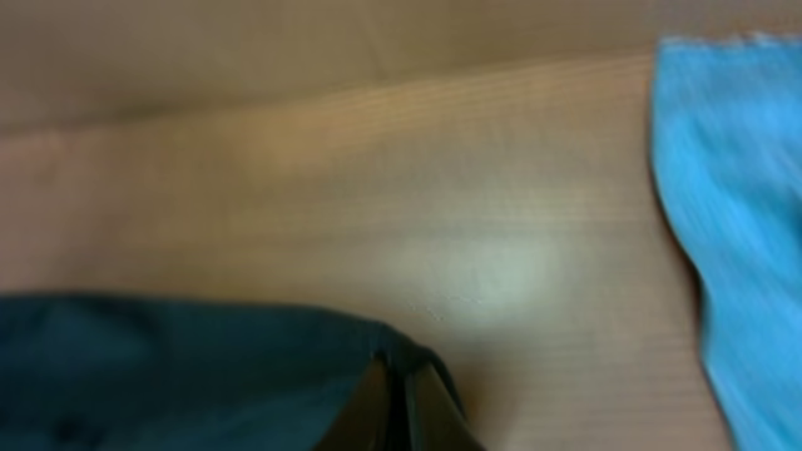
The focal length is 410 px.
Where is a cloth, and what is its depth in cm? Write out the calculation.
Location: (728, 85)
Edge pixels: (727, 43), (727, 419)
Apparent size = 419 - 43 = 376 px
Actual size ~ 30.0 cm
Depth = focal length * actual size / apparent size = 410 * 30.0 / 376 = 32.7 cm
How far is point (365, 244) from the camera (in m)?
0.382
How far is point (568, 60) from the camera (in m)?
0.379
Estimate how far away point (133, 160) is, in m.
0.478
